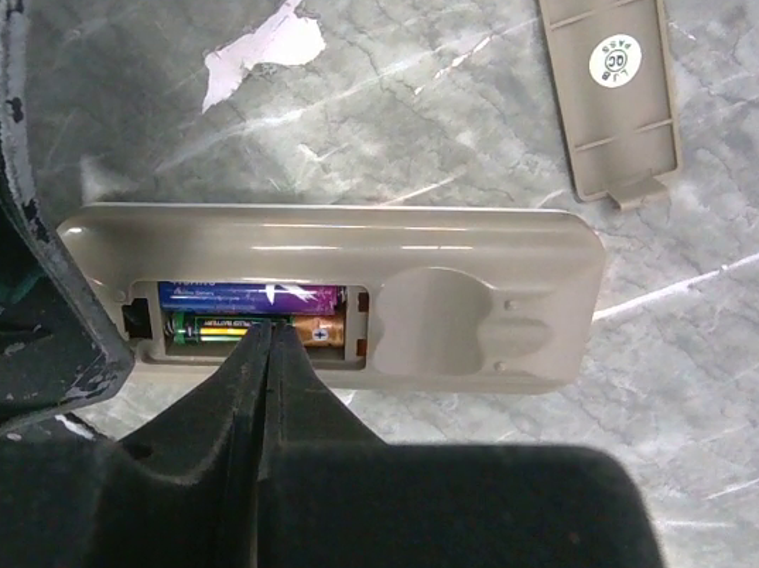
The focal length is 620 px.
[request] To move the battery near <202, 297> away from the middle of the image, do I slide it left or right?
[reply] Left
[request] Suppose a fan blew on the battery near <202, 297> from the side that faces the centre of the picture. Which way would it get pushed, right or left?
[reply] Left
